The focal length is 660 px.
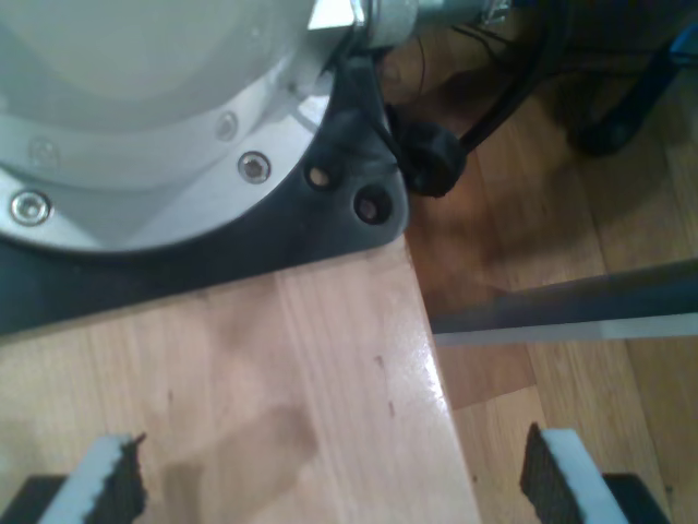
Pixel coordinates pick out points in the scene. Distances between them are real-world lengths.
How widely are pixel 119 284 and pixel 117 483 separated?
0.056 m

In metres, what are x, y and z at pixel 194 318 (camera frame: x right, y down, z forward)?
(-0.042, 0.014, 0.182)

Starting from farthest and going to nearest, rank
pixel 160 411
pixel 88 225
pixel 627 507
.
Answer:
pixel 160 411 > pixel 88 225 > pixel 627 507

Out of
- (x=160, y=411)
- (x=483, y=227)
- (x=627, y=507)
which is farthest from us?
(x=483, y=227)

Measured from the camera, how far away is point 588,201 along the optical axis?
1.093 meters

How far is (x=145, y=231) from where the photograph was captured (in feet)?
0.515

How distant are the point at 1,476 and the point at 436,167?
14.3cm

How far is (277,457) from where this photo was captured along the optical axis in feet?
0.607

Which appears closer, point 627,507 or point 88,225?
point 627,507

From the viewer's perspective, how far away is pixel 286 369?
0.188 meters

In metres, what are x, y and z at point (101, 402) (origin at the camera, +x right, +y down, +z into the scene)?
(-0.064, 0.035, 0.172)

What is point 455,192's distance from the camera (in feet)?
3.324

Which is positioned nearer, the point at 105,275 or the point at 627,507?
the point at 627,507

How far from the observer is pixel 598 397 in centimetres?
106.0

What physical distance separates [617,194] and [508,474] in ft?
1.613

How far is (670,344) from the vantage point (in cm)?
111.6

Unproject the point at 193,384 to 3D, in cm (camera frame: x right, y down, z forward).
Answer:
(-4.2, 3.2, 18.0)

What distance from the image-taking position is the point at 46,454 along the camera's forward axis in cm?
16.7

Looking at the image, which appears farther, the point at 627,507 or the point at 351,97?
the point at 351,97

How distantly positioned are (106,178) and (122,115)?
0.028 meters

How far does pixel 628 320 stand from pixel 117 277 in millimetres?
329

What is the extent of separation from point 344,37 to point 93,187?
63mm

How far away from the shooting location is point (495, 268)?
1023mm
